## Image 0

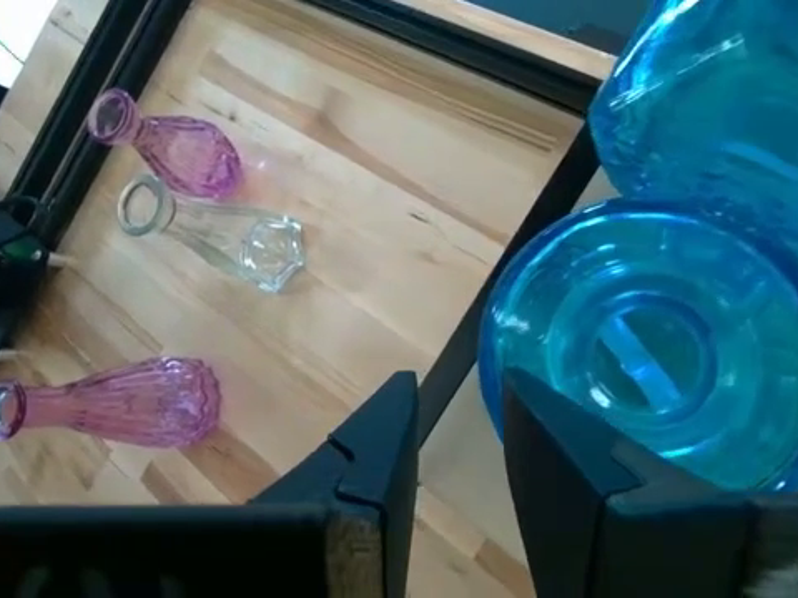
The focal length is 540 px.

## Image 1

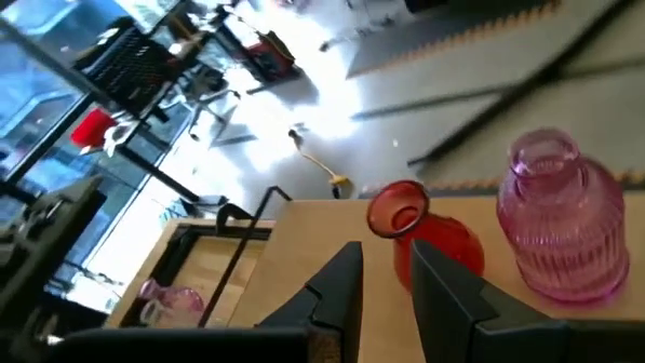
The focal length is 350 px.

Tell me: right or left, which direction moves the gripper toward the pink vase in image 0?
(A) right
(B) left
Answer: (B)
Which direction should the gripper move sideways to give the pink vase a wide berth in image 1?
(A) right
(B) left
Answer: (B)
